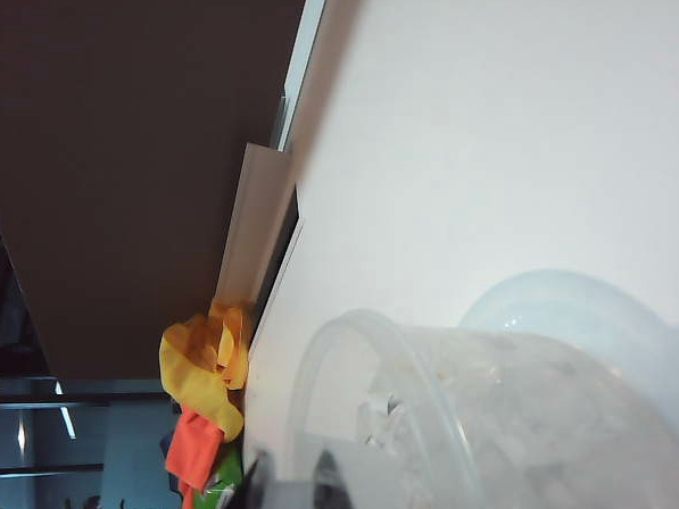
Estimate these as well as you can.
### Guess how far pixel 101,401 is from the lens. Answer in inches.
roughly 120.5 inches

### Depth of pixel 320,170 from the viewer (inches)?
roughly 19.0 inches

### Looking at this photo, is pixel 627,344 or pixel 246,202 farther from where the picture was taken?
pixel 246,202

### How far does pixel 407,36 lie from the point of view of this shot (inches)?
roughly 12.3 inches

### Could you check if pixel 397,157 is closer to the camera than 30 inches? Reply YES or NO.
YES

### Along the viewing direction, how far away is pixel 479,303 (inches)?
roughly 8.7 inches

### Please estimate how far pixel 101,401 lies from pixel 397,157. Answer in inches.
roughly 127.1 inches

